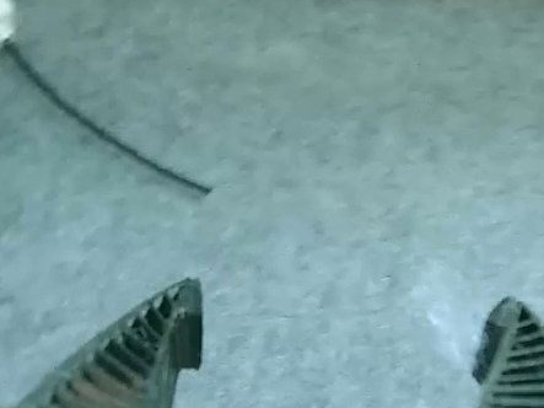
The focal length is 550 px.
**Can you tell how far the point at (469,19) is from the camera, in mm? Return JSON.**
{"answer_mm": 378}

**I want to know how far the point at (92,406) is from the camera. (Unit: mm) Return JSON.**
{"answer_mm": 89}

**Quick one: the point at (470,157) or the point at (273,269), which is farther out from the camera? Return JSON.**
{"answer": "point at (470,157)"}

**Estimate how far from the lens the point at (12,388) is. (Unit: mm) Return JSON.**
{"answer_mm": 266}

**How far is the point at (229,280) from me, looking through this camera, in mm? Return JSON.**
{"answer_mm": 303}

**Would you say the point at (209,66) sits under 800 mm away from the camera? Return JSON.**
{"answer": true}

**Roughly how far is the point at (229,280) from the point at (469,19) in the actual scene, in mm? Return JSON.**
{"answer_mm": 240}

